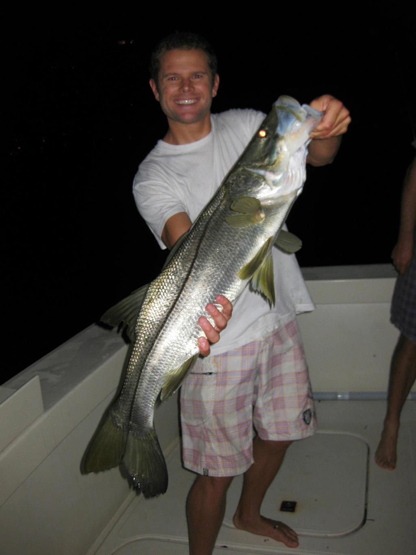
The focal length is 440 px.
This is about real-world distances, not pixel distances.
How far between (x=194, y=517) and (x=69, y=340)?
53.1 inches

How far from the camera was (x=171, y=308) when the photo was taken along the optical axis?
1.91 m

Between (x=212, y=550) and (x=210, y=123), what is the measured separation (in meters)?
2.36

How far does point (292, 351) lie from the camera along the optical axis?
8.13 ft

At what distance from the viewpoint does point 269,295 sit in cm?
196

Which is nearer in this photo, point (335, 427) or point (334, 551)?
point (334, 551)

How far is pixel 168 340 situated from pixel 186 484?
1664 mm

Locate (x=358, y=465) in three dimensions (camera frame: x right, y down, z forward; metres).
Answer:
(1.02, 1.27, 2.99)

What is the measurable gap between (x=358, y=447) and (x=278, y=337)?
133cm

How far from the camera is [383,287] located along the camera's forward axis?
3.48 meters

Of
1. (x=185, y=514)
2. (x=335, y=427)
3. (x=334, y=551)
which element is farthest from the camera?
(x=335, y=427)

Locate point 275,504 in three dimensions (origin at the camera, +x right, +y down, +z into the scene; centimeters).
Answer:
(43, 144, 281)

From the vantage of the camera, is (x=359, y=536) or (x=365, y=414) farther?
(x=365, y=414)

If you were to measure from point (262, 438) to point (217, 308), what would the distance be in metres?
1.04

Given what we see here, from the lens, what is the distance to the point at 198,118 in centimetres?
233

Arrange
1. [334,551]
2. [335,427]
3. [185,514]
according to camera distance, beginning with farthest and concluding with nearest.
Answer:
1. [335,427]
2. [185,514]
3. [334,551]

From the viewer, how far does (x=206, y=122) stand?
2.40 metres

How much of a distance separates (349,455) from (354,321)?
3.36 ft

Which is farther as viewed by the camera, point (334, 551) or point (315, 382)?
point (315, 382)

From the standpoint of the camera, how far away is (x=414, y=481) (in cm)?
276

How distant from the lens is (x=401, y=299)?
3035mm

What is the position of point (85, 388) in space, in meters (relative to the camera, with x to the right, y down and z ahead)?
(-0.66, 0.60, 2.40)

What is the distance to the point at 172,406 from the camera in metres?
3.42
